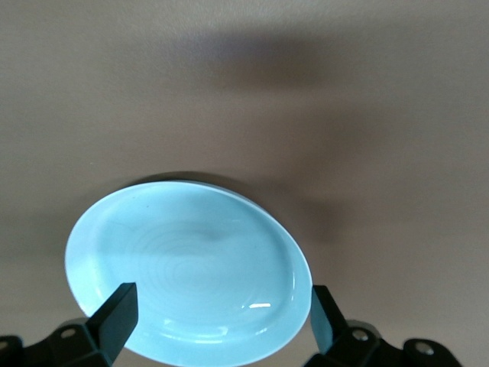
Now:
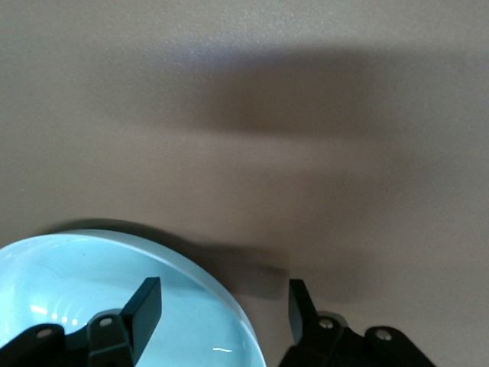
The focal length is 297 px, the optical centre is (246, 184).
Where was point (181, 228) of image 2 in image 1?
[223, 168]
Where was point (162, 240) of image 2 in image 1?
[209, 181]
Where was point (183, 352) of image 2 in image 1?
[240, 274]
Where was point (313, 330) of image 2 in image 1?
on the gripper
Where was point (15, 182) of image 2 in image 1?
[85, 157]
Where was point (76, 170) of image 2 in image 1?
[133, 136]
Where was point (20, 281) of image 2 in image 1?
[100, 240]
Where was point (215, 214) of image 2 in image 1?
[248, 150]
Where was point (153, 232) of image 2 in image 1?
[201, 176]
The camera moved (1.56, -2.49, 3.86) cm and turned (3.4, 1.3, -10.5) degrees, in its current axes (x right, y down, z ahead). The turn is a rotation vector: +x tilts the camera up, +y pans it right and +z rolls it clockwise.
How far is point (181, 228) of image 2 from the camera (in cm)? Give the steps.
Match in image 1: (223, 168)
Lens distortion: small
With the camera's turn undone = (223, 168) rotated by (-3.4, -1.3, 10.5) degrees = (218, 181)
Disparity in y = 181 − 228 = -47 px
Pixels from centre = 181 − 184 = -3 px
Depth = (focal length × move down − pixels from centre × move ahead) ÷ disparity = (297 × (-2.49) − (-3) × 3.86) ÷ (-47) = (-739.53 − (-11.58)) ÷ (-47) = -727.95 ÷ (-47) = 15.5 cm
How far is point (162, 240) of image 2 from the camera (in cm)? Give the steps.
Match in image 1: (209, 181)
Lens distortion: small
With the camera's turn undone = (209, 181) rotated by (-3.4, -1.3, 10.5) degrees = (202, 191)
Disparity in y = 191 − 240 = -49 px
Pixels from centre = 191 − 184 = 7 px
Depth = (focal length × move down − pixels from centre × move ahead) ÷ disparity = (297 × (-2.49) − 7 × 3.86) ÷ (-49) = (-739.53 − 27.02) ÷ (-49) = -766.55 ÷ (-49) = 15.6 cm
